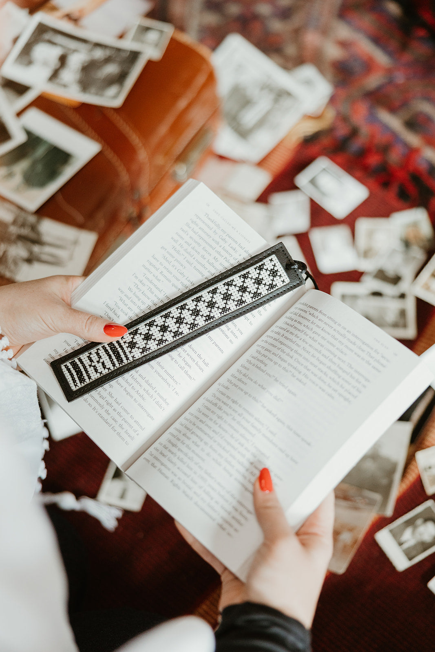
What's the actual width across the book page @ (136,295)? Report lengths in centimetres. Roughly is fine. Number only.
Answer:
12
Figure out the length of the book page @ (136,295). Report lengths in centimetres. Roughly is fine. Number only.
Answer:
19
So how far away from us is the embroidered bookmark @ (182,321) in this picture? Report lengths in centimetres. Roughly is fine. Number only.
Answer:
40
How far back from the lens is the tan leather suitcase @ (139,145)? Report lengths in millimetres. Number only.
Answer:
584
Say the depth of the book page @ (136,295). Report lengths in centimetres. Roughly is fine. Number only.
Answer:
41
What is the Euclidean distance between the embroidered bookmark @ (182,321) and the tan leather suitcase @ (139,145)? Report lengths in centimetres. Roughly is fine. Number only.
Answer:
27
